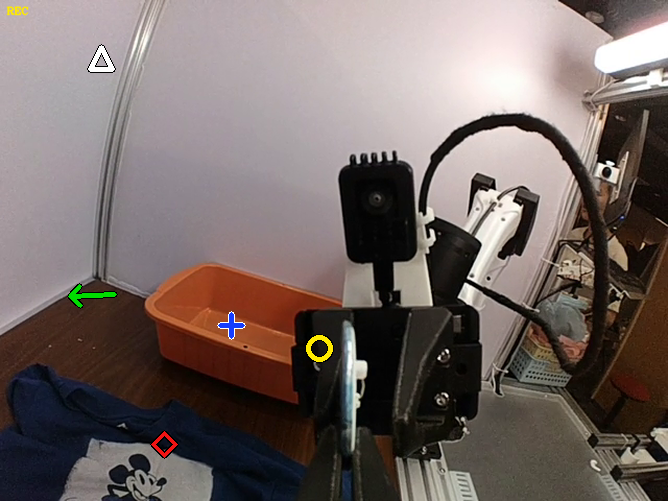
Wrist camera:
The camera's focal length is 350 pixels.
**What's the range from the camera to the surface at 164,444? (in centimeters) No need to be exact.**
37 centimetres.

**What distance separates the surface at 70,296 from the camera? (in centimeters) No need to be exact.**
59 centimetres.

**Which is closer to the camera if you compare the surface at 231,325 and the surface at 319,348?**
The surface at 319,348.

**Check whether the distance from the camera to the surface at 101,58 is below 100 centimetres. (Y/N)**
Y.

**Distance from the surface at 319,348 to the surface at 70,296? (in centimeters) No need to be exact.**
73 centimetres.

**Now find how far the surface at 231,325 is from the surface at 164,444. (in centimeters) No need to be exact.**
37 centimetres.

